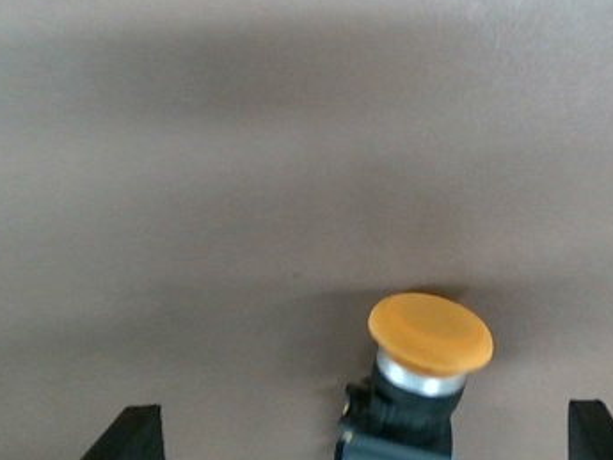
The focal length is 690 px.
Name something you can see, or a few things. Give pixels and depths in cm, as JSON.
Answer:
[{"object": "button", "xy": [411, 420], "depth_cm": 20.9}]

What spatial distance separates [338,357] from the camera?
241 millimetres

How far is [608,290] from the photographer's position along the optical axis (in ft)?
0.723

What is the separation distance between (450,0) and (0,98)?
5.69 inches

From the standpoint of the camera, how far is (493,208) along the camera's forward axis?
21.8 cm

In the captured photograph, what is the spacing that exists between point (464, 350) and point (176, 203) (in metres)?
0.103

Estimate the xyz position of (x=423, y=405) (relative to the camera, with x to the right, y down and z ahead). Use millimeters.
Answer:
(35, 52, 206)

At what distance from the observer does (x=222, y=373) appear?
24.9cm

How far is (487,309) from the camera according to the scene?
9.01 inches

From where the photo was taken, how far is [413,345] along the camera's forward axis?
204 millimetres

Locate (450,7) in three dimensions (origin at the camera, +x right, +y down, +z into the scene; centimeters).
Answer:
(4.3, -6.7, 20.0)

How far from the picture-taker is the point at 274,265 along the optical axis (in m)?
0.234

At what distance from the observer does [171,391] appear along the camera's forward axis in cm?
25.4

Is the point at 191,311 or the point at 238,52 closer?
the point at 238,52

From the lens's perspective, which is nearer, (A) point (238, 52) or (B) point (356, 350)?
(A) point (238, 52)

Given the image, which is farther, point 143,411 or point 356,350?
point 356,350

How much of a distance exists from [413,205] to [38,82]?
12.4 centimetres

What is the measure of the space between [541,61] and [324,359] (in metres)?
0.123
